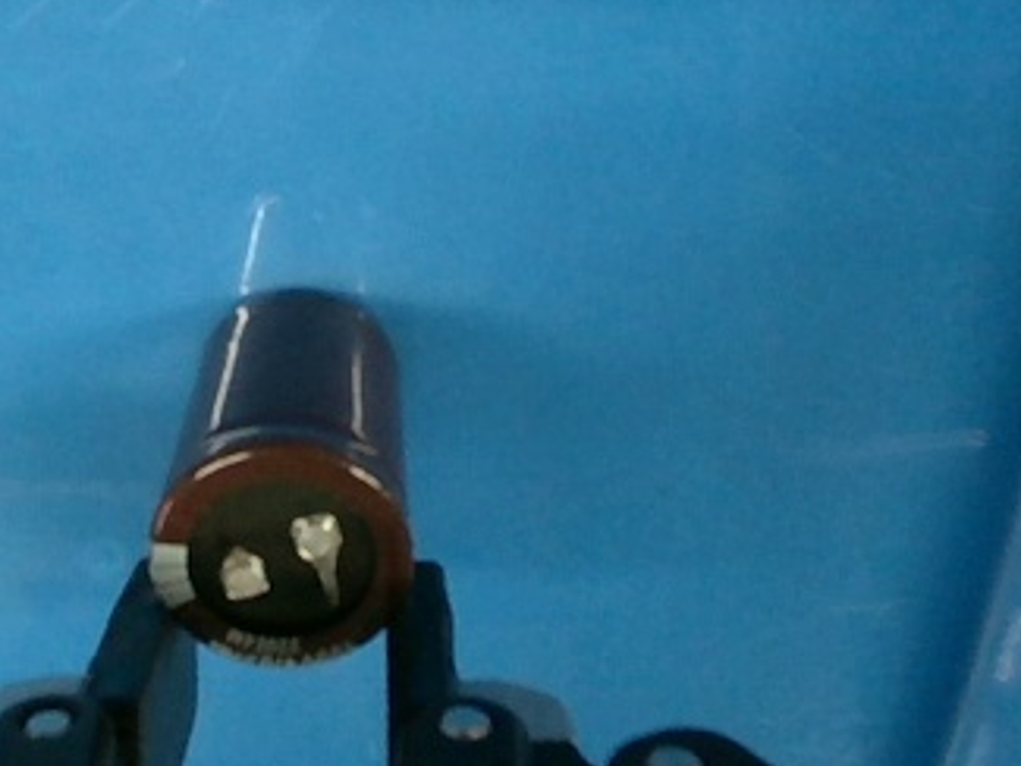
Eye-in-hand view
Locate the capacitor and estimate the distance from the camera (inches). -> (287, 453), 5.3 inches
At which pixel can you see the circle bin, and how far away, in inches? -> Not in frame.
